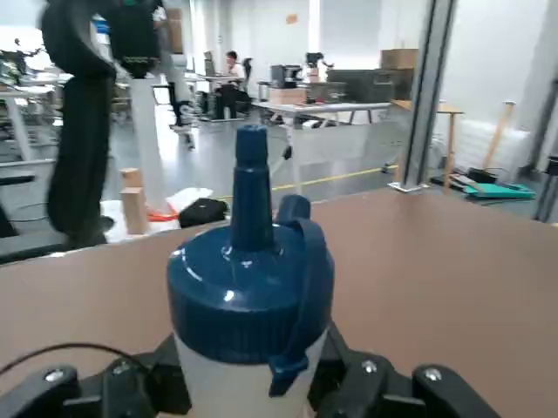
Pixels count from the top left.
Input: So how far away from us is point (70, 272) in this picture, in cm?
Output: 41cm.
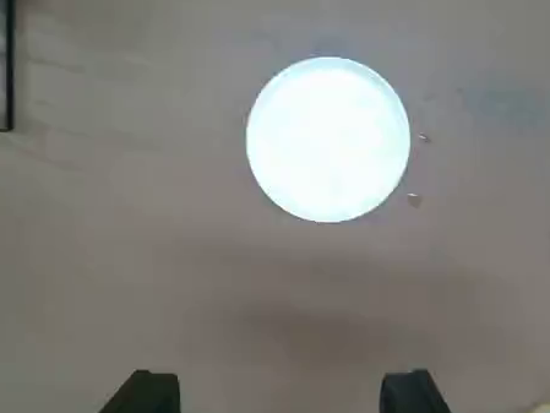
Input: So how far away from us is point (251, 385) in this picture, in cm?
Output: 60cm.
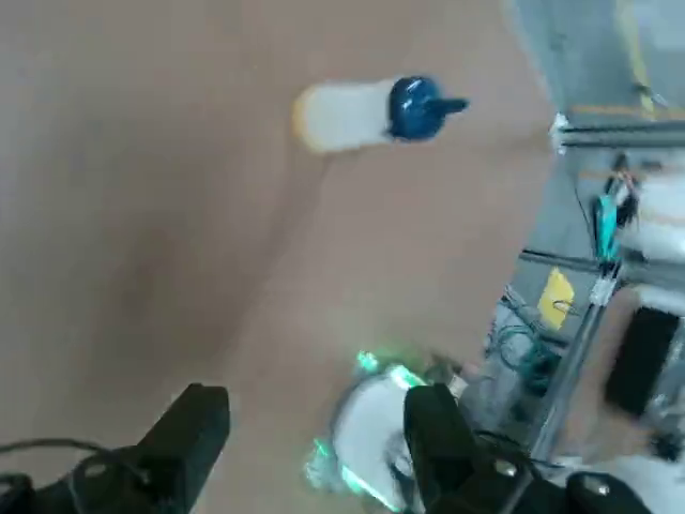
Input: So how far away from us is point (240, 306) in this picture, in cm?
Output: 45cm.
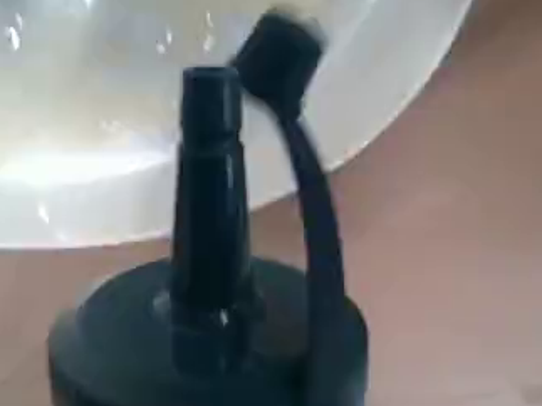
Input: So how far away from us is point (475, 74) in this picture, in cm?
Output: 19cm.
